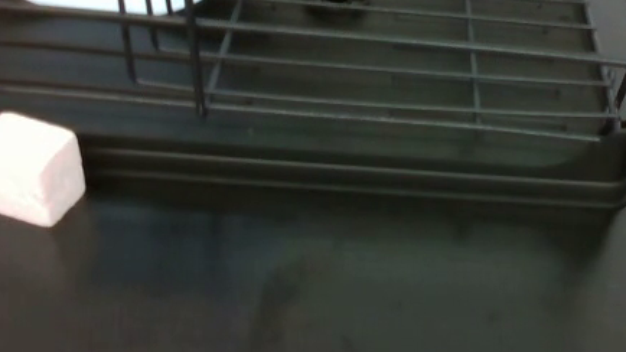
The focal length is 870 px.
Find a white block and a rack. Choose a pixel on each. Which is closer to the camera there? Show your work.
White block: pixel (22, 160), depth: about 34.9 cm
Rack: pixel (393, 16), depth: about 51.1 cm
Compare the depths: 34.9 < 51.1
Answer: white block
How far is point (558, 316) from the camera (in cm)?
35.7
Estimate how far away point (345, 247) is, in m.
0.372
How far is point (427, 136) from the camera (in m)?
0.426
